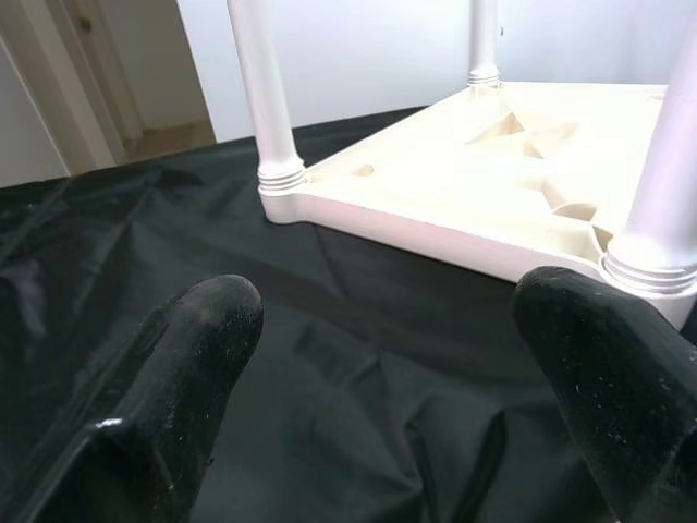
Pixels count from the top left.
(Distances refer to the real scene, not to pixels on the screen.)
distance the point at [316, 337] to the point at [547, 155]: 28.1 centimeters
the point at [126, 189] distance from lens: 49.7 centimeters
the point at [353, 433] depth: 19.7 centimeters
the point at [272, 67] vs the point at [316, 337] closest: the point at [316, 337]
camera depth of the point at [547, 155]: 39.9 centimeters
